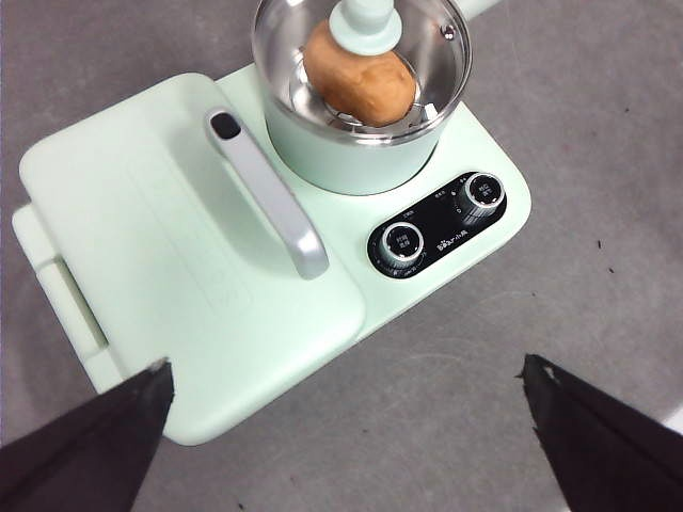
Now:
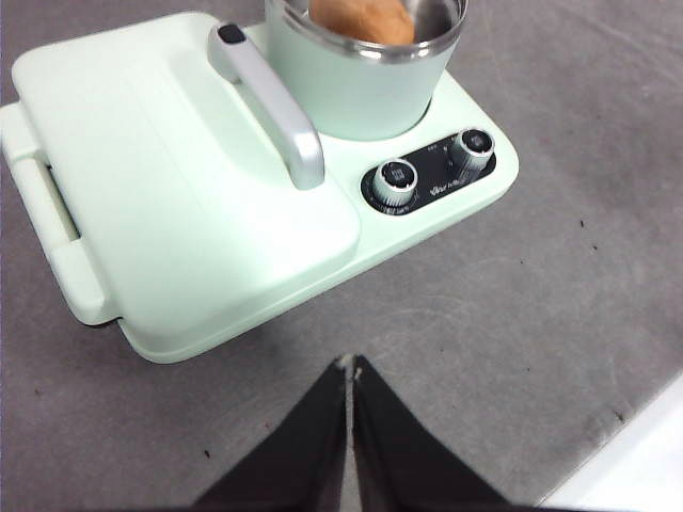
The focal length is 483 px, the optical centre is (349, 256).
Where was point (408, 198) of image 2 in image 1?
[414, 261]
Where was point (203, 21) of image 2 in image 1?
[195, 86]
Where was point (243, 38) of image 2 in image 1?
[238, 130]
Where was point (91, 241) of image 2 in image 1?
[118, 351]
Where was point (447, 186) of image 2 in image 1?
[455, 238]
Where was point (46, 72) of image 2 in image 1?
[51, 168]
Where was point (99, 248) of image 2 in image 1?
[126, 358]
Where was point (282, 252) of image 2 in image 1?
[291, 348]
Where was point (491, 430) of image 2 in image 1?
[497, 470]
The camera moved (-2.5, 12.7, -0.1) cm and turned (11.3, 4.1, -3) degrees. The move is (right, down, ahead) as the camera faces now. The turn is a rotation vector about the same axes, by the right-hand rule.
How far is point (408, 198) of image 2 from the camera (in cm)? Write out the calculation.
Match in image 1: (414, 261)
Lens distortion: small
With the camera's turn undone = (414, 261) rotated by (-11.3, -4.1, 3) degrees = (377, 360)
Disparity in y = 360 - 198 = 162 px
Pixels from centre = 360 - 256 = 104 px
Depth = (focal length * move down - pixels from centre * move ahead) / disparity = (483 * 12.7 - 104 * (-0.1)) / 162 = (6134.1 - (-10.4)) / 162 = 6144.5 / 162 = 37.9 cm
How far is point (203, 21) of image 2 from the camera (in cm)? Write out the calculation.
Match in image 1: (195, 86)
Lens distortion: small
With the camera's turn undone = (195, 86) rotated by (-11.3, -4.1, 3) degrees = (171, 176)
Disparity in y = 176 - 21 = 155 px
Pixels from centre = 176 - 256 = -80 px
Depth = (focal length * move down - pixels from centre * move ahead) / disparity = (483 * 12.7 - (-80) * (-0.1)) / 155 = (6134.1 - 8) / 155 = 6126.1 / 155 = 39.5 cm
